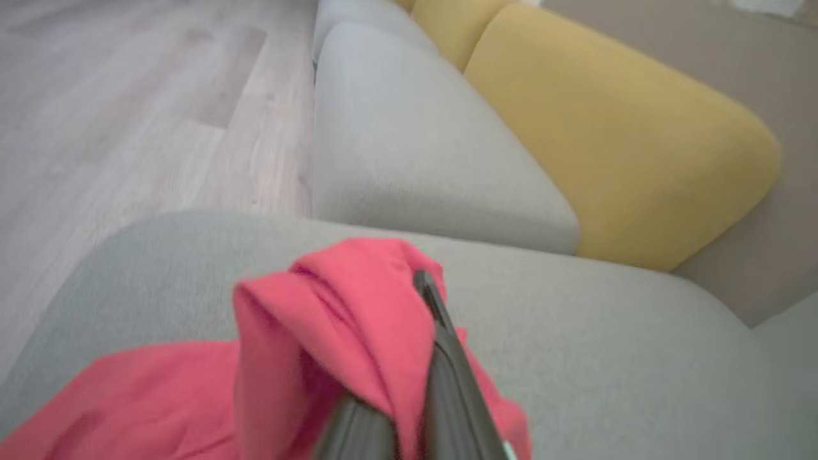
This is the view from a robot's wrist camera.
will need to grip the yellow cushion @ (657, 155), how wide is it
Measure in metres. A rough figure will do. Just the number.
0.41
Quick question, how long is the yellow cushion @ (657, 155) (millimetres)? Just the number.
956
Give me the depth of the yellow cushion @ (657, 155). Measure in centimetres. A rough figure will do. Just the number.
63
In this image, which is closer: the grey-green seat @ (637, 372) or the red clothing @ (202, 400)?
red clothing
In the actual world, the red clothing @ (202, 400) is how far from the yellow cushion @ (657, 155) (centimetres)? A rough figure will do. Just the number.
80
